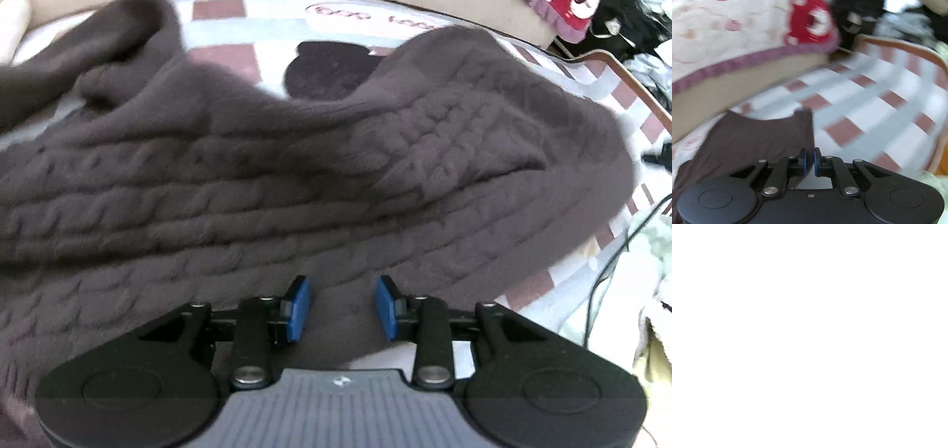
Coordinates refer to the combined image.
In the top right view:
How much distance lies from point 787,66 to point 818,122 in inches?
11.64

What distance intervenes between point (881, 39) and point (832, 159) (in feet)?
1.71

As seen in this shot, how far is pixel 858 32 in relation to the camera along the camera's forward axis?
49.6 cm

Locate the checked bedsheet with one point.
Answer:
(876, 107)

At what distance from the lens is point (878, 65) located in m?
0.46

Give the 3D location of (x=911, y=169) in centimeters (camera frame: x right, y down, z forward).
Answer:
(21.1, 11.6, 20.4)

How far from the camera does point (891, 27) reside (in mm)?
396

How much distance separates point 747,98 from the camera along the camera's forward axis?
0.44 meters

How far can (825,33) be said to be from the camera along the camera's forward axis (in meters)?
0.46

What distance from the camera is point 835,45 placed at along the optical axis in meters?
0.52

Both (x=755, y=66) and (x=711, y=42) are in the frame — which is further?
(x=755, y=66)

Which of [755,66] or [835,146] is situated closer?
[835,146]

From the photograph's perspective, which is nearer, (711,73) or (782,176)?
(782,176)

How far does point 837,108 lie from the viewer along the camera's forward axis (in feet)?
1.18

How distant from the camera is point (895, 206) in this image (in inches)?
1.46

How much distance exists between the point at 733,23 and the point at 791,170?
0.44 m

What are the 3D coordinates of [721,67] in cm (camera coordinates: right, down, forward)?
(-29.8, -15.6, 36.9)

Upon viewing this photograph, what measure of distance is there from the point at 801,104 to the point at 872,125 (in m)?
0.20
